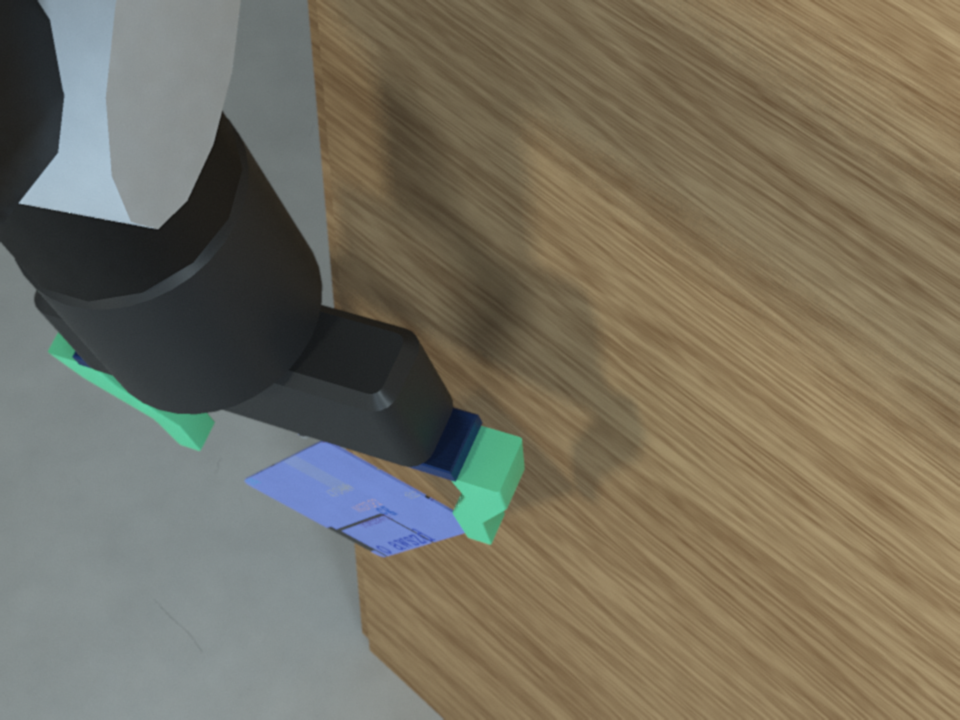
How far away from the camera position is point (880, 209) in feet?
1.469

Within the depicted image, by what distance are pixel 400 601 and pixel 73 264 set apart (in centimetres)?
38.4

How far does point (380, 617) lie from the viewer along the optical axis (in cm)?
83.1

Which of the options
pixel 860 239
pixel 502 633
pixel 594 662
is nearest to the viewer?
pixel 860 239

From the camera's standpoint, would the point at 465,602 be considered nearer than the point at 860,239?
No

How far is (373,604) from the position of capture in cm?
82.9

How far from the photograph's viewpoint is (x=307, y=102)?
1.079 metres

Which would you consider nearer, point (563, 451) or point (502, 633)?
point (563, 451)

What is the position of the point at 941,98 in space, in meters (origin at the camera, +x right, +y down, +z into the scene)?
(0.095, -0.054, 0.414)

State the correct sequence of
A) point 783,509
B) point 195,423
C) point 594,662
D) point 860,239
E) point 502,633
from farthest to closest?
point 502,633
point 594,662
point 195,423
point 783,509
point 860,239

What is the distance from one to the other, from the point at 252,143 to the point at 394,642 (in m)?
0.333

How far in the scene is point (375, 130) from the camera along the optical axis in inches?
23.67

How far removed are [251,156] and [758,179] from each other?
120mm

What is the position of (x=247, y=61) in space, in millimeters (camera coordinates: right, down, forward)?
(-127, -163, 1100)

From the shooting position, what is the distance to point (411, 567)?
2.541 ft

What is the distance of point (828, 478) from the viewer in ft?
1.718

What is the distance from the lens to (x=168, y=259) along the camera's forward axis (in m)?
0.450

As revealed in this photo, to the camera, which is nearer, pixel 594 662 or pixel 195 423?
pixel 195 423

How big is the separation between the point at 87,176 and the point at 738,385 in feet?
0.689

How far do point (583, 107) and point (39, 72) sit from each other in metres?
0.185

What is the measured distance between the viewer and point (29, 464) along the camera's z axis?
926 mm

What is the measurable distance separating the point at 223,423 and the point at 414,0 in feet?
1.409

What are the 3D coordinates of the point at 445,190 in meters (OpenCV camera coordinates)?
(-0.010, -0.050, 0.590)
